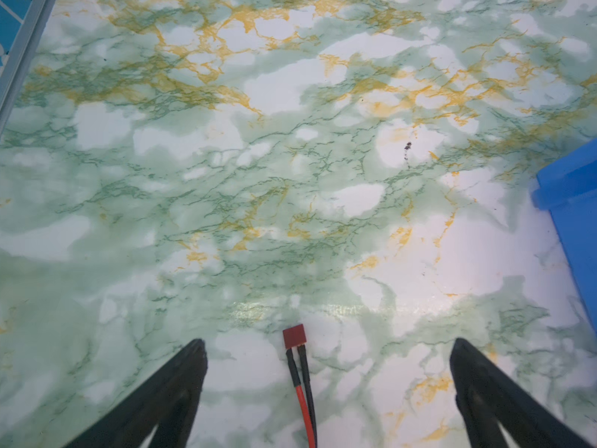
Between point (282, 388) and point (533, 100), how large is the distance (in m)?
0.30

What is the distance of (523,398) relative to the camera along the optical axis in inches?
2.42

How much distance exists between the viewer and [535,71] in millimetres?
209

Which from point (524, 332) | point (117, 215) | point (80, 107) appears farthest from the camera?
point (80, 107)

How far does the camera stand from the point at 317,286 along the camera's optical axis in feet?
0.59

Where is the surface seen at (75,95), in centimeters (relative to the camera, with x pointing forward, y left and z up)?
(22.3, 18.3, 10.0)

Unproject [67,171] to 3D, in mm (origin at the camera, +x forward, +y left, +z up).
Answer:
(208, 173, 38)

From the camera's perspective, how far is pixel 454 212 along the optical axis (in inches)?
7.23

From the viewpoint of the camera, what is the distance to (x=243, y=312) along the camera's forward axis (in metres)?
0.18

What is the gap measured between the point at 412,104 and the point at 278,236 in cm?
15.7

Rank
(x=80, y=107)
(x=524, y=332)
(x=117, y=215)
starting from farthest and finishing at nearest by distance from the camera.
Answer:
(x=80, y=107), (x=117, y=215), (x=524, y=332)

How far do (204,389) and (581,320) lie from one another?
261 mm

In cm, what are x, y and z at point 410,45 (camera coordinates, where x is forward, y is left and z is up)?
(22.1, -10.8, 16.0)

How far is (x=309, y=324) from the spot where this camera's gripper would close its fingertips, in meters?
0.08

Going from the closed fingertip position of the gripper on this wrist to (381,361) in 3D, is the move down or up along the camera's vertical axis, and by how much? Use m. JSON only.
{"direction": "down", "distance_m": 0.040}

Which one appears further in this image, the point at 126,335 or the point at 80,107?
the point at 80,107

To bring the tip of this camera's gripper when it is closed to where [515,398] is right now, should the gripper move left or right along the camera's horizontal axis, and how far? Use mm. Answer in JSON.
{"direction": "right", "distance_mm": 46}

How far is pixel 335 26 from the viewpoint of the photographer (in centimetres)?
22.9

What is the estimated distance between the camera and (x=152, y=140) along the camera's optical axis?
0.21 meters

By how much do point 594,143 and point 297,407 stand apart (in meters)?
0.24

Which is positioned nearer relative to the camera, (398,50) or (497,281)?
(497,281)

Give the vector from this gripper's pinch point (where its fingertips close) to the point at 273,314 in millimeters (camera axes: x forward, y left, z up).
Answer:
(80, 25, -11)

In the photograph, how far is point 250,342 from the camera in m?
0.17

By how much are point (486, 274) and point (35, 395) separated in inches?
11.88

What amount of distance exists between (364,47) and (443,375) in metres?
0.26

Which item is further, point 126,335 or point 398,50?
point 398,50

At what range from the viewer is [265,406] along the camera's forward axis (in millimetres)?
165
